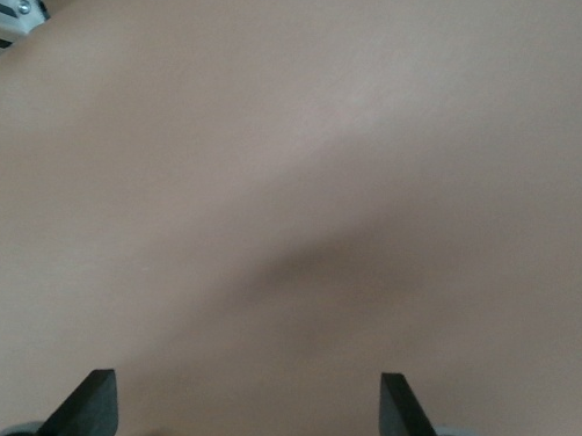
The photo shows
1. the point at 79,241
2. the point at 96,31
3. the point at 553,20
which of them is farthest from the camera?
the point at 79,241

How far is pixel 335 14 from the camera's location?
0.363m

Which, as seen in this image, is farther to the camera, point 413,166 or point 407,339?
point 407,339

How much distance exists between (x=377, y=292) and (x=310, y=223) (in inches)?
3.37

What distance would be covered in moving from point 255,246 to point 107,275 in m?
0.150

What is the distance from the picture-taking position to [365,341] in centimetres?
40.6

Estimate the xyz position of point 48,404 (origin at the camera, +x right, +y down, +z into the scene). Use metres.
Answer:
(-0.255, 0.195, 0.460)

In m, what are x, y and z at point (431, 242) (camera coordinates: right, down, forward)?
(0.120, 0.021, 0.384)

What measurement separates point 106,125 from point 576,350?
1.499ft

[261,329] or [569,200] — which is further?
[261,329]

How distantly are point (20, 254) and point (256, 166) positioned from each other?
255 millimetres

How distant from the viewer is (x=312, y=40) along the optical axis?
1.210ft

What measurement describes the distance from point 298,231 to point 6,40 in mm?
306

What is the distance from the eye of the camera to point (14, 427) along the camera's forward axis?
1.549ft

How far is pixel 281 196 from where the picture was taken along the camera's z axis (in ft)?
1.291

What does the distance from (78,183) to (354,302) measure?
0.278m

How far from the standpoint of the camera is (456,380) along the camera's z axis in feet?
1.316

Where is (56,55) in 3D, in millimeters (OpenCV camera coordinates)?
(-211, -147, 397)

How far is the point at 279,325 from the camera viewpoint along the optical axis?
0.414 metres

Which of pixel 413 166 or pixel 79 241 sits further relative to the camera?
pixel 79 241

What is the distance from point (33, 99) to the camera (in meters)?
0.407

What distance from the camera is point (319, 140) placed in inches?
15.02

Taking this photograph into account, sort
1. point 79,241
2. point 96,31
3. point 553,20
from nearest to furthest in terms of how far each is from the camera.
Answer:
point 553,20 < point 96,31 < point 79,241
